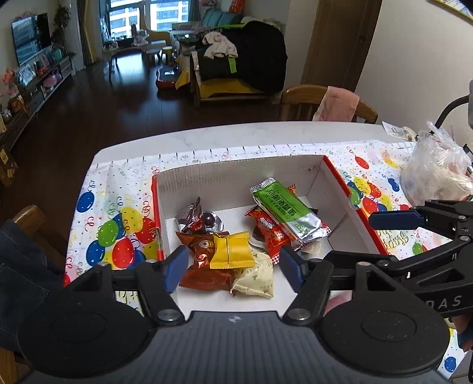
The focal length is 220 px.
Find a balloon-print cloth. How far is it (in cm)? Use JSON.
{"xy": [118, 230], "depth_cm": 34.2}
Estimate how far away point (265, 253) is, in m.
0.31
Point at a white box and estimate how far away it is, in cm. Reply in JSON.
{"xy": [236, 177], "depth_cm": 34.3}
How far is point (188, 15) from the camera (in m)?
3.29
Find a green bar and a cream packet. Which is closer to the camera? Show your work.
Green bar: pixel (284, 207), depth ≈ 31.3 cm
Cream packet: pixel (257, 278), depth ≈ 27.3 cm
Comparison: 27.3 < 31.3
Closer: cream packet
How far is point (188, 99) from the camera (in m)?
2.13
